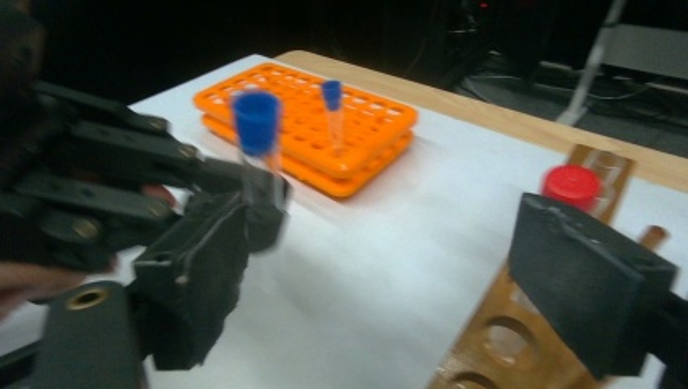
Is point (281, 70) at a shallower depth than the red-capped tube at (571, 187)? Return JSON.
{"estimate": false}
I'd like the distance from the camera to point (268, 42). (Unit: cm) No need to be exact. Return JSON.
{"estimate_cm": 147}
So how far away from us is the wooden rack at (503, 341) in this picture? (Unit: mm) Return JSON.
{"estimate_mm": 146}
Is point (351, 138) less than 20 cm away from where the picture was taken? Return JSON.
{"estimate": false}
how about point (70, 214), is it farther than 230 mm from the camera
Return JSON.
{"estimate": false}
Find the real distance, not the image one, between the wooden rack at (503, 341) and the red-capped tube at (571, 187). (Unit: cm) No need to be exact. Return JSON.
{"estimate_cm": 7}
